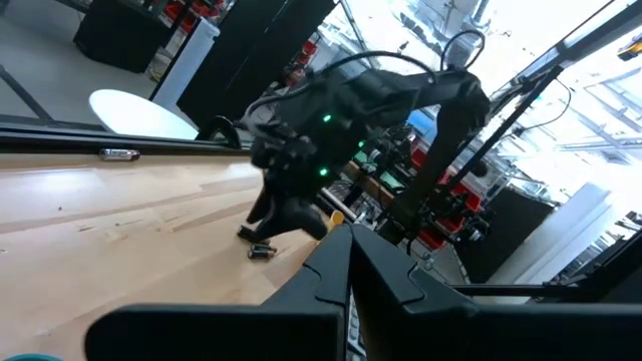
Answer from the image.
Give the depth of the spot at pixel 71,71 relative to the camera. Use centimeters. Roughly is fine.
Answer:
250 cm
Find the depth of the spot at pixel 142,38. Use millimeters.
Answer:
3100 mm
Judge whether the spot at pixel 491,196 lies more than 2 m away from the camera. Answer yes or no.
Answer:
yes
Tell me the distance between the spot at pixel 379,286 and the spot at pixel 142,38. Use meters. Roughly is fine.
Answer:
3.78 m
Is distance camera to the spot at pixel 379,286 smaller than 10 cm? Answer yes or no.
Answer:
yes
